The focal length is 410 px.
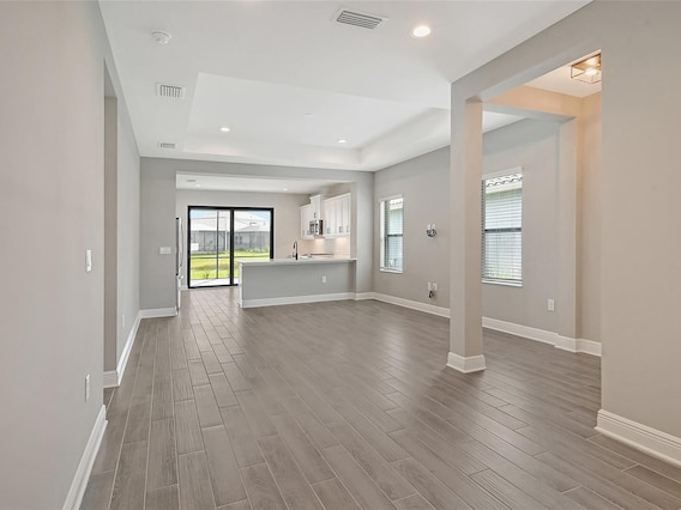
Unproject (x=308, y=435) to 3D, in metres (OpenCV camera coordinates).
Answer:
(-0.20, 1.13, 2.58)

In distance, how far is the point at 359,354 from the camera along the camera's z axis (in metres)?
4.42

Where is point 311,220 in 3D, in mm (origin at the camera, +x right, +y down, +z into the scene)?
(-805, -948, 11428)

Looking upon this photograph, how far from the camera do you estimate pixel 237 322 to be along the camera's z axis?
6.28 m

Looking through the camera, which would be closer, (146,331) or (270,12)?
(270,12)

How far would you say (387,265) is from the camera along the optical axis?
27.4 ft

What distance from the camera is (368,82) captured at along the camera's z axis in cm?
393

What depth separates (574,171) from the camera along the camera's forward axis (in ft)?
14.9

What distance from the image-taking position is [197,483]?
6.83 ft

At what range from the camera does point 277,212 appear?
40.5ft

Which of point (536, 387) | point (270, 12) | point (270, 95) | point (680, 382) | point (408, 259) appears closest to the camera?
point (680, 382)

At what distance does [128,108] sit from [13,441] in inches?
166

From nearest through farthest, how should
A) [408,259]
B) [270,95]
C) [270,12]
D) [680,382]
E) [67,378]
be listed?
[67,378], [680,382], [270,12], [270,95], [408,259]

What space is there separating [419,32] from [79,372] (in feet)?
10.1

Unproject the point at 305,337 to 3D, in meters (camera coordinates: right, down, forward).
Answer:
(-0.45, 1.05, 5.27)

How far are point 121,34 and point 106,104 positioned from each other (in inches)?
28.6

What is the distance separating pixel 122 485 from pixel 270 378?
5.40 ft

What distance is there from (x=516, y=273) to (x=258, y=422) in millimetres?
4005

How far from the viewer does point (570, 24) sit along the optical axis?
2.77 meters

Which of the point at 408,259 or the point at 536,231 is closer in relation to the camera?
the point at 536,231

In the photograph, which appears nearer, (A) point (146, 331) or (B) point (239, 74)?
(B) point (239, 74)

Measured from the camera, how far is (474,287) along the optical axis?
3823mm

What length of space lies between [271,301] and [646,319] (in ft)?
20.8
